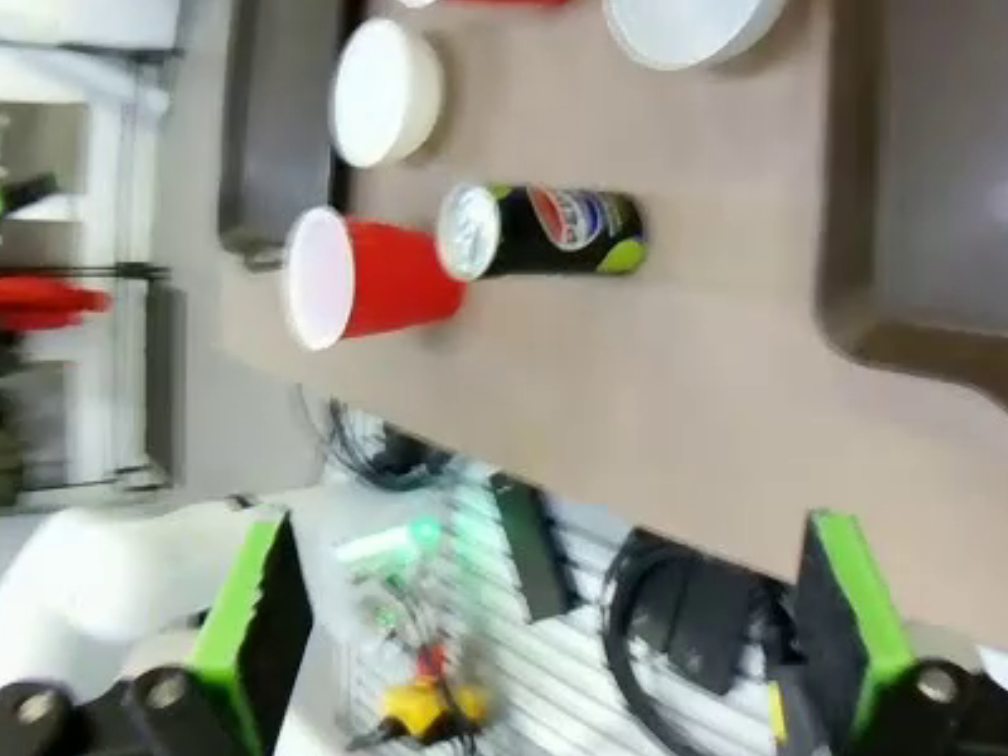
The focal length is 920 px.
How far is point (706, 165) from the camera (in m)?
0.504
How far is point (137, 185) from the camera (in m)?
3.619
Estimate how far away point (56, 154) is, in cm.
332.2
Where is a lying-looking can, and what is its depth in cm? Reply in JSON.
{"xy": [495, 230], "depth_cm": 46.6}
